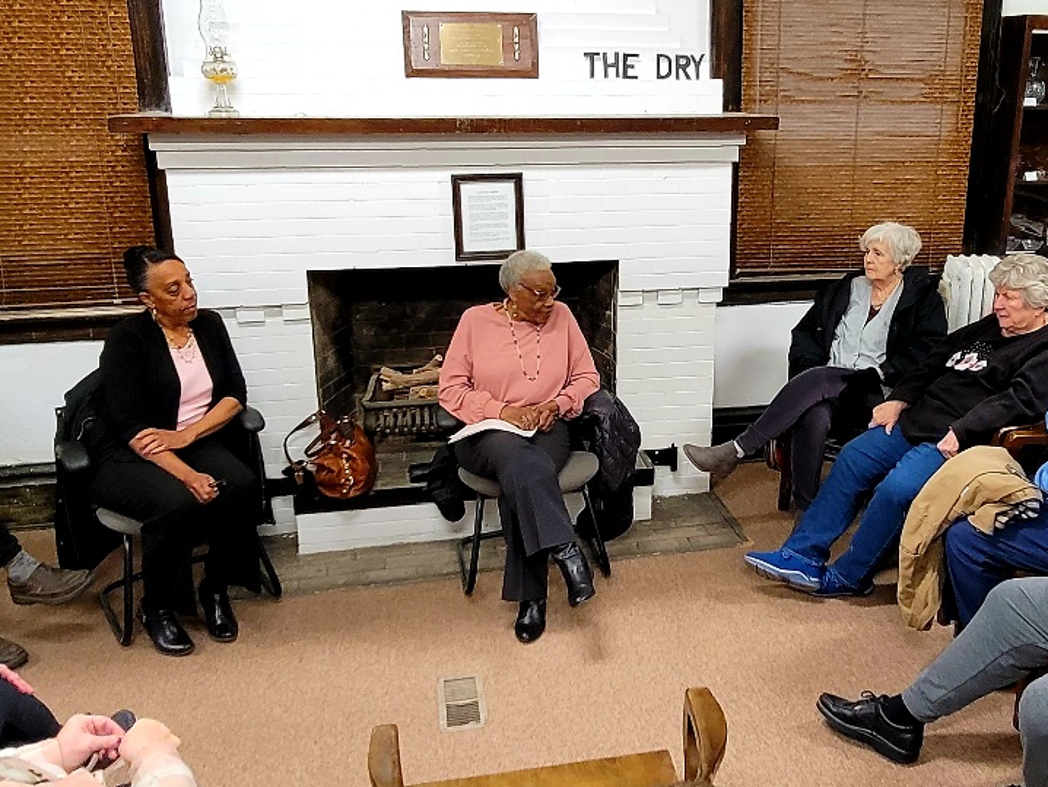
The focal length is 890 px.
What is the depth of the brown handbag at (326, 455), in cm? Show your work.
Edge pixels: (282, 454), (375, 454)
Actual size ≈ 31.8 cm
Apparent size = 375 − 282 = 93 px
Depth = focal length × actual size ÷ apparent size = 890 × 31.8 ÷ 93 = 304.3 cm
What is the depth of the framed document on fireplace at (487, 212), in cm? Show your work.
Edge pixels: (487, 173), (487, 259)
Actual size ≈ 31.3 cm
Apparent size = 259 − 173 = 86 px
Depth = focal length × actual size ÷ apparent size = 890 × 31.3 ÷ 86 = 323.9 cm
